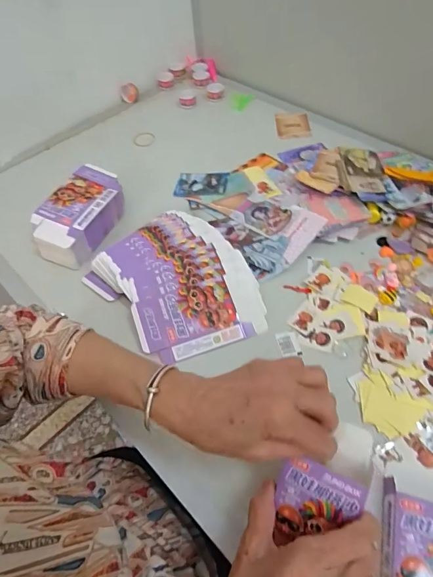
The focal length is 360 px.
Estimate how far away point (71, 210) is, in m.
0.511
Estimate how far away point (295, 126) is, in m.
0.698
